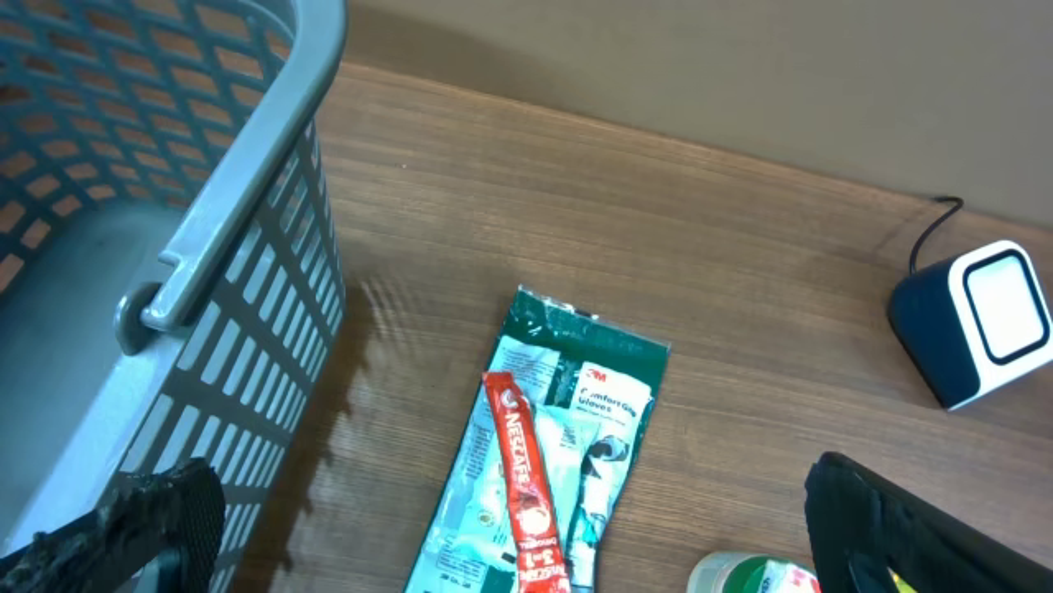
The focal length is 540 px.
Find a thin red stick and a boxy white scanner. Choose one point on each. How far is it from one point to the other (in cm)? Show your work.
Thin red stick: at (527, 493), depth ≈ 36.0 cm
Boxy white scanner: at (974, 322), depth ≈ 41.9 cm
Difference in the image plane ≈ 37.3 cm
Depth difference = 41.9 - 36.0 = 5.9 cm
Total distance = √(difference in the image plane² + depth difference²) = √(37.3² + 5.9²) = 37.8 cm
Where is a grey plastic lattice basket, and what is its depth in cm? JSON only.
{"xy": [148, 196], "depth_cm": 44.8}
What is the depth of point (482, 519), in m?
0.365
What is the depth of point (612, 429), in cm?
41.3
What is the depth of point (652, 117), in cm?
53.8
